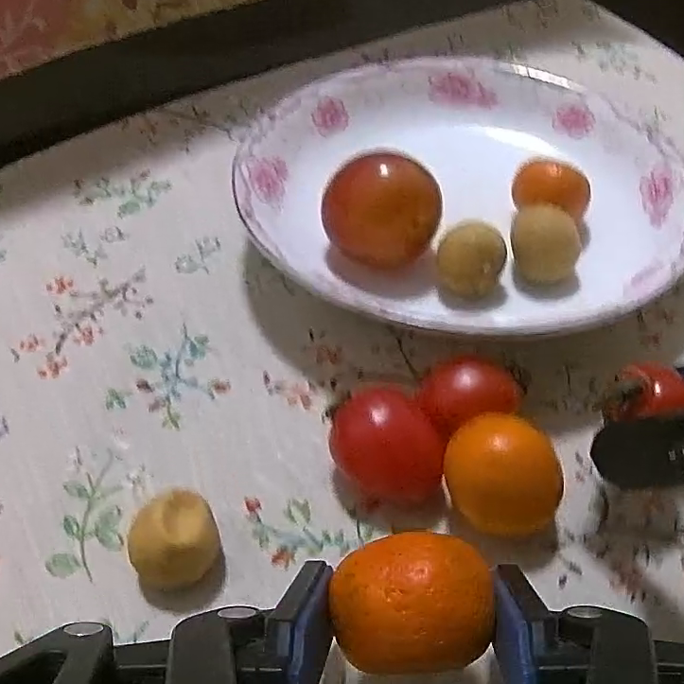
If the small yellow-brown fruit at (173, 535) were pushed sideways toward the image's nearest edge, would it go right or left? Left
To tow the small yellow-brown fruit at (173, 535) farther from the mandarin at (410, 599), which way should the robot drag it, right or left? Left
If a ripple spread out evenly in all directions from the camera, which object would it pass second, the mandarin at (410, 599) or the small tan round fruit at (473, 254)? The small tan round fruit
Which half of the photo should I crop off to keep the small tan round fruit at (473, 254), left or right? Left
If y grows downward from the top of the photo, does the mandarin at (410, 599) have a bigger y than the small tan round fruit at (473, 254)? Yes
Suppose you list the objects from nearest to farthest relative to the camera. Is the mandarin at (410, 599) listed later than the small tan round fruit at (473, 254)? No
